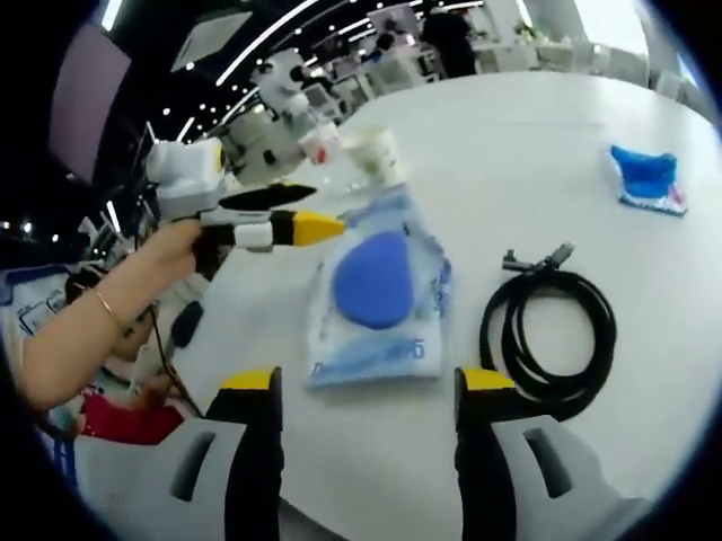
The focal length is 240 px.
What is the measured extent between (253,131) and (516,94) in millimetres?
5029

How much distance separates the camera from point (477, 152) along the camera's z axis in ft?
0.957

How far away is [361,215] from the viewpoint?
28.0 cm

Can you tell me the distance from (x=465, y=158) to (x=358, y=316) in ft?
0.866

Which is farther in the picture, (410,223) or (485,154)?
(485,154)

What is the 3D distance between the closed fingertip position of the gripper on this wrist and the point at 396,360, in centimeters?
1.5

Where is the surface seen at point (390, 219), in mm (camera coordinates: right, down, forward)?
(27, -51, 258)

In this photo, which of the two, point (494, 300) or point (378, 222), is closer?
point (494, 300)

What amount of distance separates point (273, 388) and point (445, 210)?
234 mm

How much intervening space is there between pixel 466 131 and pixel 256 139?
5.011 metres

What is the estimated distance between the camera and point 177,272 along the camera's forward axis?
0.178 meters

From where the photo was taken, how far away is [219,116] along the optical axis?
11.808 ft

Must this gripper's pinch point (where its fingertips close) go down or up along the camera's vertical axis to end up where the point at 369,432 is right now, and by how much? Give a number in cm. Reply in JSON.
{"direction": "down", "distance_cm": 6.4}

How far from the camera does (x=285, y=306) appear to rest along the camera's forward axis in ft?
0.876

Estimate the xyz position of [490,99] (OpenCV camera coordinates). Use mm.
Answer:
(297, -398, 413)

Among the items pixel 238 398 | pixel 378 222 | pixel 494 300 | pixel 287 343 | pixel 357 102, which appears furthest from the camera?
pixel 357 102

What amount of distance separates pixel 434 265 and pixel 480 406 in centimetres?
14.5

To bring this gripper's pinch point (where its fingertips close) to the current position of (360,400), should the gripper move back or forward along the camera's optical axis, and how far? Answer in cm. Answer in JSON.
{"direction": "forward", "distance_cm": 3.3}

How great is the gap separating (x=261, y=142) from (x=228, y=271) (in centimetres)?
483.1

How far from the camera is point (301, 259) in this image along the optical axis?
1.020 feet

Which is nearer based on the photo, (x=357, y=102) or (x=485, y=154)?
(x=485, y=154)

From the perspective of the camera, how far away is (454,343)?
15.9 cm

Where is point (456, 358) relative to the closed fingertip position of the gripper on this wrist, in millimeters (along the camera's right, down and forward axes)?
(52, 10, 23)

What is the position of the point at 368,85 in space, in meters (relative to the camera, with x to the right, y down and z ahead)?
(0.031, -2.595, 2.719)

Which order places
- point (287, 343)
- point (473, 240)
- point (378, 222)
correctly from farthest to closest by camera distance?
point (378, 222), point (287, 343), point (473, 240)

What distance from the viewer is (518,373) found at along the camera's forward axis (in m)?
0.115

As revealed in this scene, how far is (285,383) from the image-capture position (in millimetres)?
199
